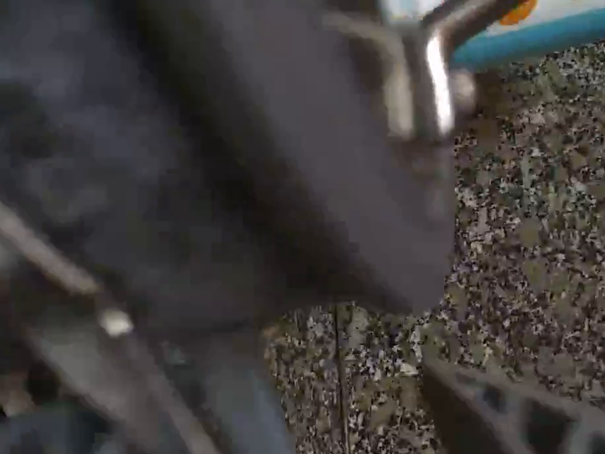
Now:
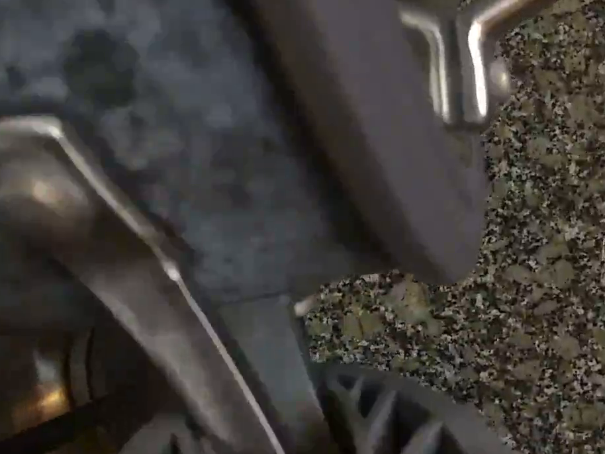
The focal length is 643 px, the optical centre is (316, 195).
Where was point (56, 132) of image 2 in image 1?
moved
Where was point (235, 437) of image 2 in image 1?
moved
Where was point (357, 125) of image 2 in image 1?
moved
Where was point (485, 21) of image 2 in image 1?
on the gripper
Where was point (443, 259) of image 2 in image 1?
on the gripper
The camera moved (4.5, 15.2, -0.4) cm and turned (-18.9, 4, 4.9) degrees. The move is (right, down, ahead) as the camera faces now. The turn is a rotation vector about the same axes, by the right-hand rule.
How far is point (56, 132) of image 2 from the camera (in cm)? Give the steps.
In image 1: it moved, so can't triangulate
Depth: about 7.0 cm
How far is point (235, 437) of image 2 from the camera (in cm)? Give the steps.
In image 1: it moved, so can't triangulate
Depth: about 8.2 cm
